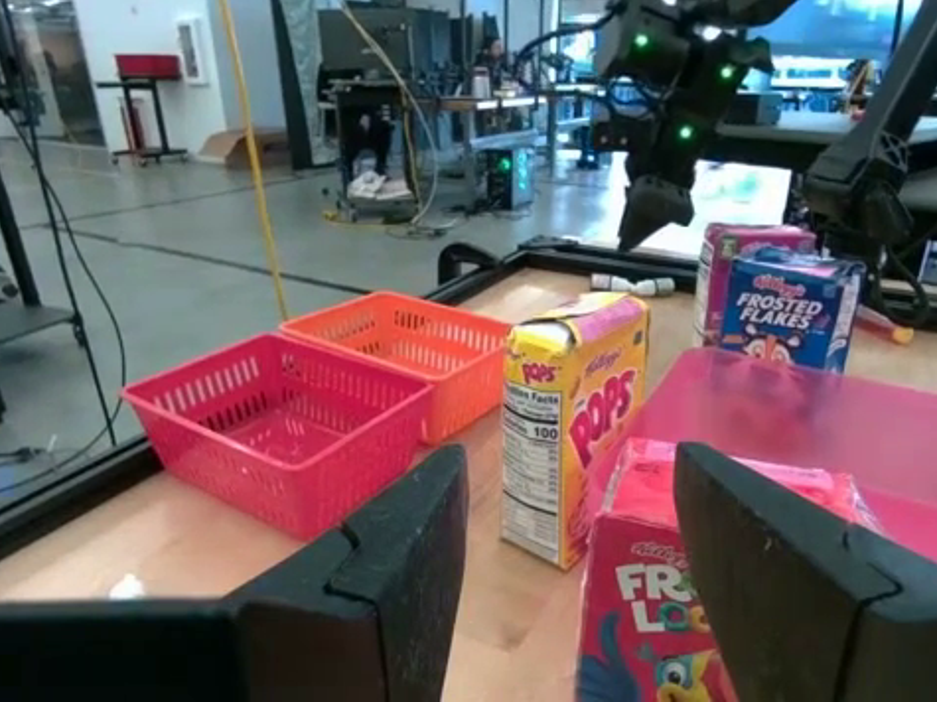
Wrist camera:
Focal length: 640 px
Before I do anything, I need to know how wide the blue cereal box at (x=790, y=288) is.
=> 3.0 in
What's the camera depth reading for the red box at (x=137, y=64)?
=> 195.8 in
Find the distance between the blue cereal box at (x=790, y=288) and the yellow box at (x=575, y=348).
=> 7.5 in
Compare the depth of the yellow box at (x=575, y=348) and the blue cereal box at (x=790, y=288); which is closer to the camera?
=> the yellow box
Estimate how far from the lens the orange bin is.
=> 19.9 in
